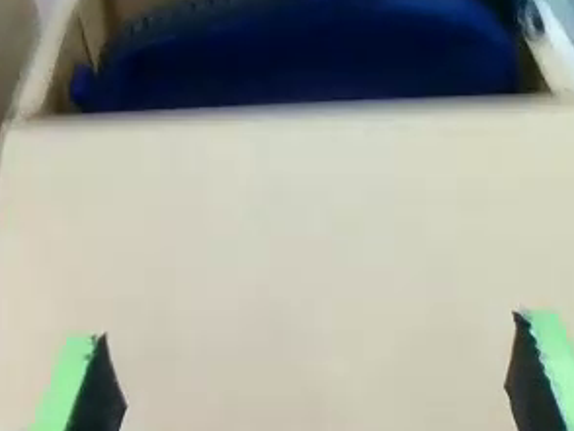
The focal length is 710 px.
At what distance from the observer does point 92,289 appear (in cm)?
23.6

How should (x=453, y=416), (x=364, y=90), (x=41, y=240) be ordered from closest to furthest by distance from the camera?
1. (x=453, y=416)
2. (x=41, y=240)
3. (x=364, y=90)

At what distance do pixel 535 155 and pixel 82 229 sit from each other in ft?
0.572

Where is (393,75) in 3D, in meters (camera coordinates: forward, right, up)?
(0.313, 0.048, 0.063)

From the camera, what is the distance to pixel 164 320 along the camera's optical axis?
0.230m

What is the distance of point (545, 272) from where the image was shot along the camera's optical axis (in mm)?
237

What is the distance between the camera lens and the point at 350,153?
0.266 metres

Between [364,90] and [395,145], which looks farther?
[364,90]

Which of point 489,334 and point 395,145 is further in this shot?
point 395,145

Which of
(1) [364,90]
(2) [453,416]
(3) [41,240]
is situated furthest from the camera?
(1) [364,90]

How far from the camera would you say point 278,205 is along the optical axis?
0.833 feet

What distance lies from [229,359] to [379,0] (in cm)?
16.5

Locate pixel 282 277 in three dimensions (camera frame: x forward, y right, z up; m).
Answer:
(0.238, -0.002, -0.021)

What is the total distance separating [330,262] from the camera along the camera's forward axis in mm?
241

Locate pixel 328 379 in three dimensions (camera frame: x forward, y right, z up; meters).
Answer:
(0.218, 0.013, -0.052)

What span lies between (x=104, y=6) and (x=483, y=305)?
279 millimetres

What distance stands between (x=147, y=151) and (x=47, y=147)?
4.1cm

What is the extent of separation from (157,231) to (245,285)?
0.038 m

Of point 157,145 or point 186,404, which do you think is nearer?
point 186,404

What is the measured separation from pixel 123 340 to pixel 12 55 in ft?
0.747

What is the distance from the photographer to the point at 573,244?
0.797 feet

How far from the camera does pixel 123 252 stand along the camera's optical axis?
0.244 m

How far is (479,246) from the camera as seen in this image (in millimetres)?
243
